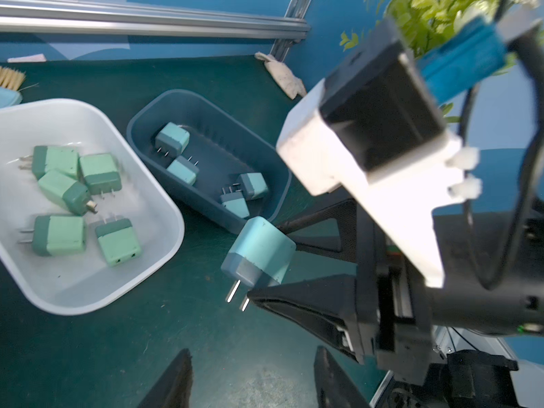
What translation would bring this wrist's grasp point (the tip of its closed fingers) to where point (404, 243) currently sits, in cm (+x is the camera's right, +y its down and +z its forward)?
(5.7, -4.2, -0.1)

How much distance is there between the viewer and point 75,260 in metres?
0.253

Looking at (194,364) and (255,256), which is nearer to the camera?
(255,256)

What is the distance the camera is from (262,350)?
30.9 cm

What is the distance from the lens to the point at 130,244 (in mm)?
266

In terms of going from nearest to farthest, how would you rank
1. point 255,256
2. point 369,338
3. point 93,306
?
1. point 369,338
2. point 255,256
3. point 93,306

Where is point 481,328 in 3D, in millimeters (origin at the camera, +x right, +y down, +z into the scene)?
(99, 56, 114)

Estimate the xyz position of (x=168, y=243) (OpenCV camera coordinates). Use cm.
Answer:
(-13.2, 4.8, 27.9)

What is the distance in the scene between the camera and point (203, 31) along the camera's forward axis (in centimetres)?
45.5

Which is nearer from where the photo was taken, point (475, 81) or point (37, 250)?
point (475, 81)

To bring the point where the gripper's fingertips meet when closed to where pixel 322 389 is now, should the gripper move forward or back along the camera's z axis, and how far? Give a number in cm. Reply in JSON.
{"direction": "back", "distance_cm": 1.7}

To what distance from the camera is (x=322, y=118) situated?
73mm

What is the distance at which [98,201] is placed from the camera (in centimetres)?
29.2

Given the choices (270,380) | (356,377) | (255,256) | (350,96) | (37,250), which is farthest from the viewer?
(356,377)

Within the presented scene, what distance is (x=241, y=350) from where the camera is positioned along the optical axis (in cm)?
29.6

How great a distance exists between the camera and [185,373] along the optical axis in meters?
0.074

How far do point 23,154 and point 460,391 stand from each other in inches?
25.97

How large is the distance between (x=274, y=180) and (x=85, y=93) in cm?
34.3

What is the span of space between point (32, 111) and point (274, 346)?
0.419m

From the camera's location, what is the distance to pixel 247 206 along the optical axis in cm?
37.0

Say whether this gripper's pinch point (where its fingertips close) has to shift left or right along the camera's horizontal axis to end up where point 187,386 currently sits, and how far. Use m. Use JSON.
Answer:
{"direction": "left", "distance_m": 0.023}

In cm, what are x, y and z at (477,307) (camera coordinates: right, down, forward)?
(9.5, 4.5, 11.1)

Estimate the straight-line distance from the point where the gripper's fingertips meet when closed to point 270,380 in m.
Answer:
0.264

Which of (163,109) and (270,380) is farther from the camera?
(163,109)

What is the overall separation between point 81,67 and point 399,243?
1.741ft

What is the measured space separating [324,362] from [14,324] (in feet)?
1.049

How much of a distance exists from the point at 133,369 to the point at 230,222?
0.657 feet
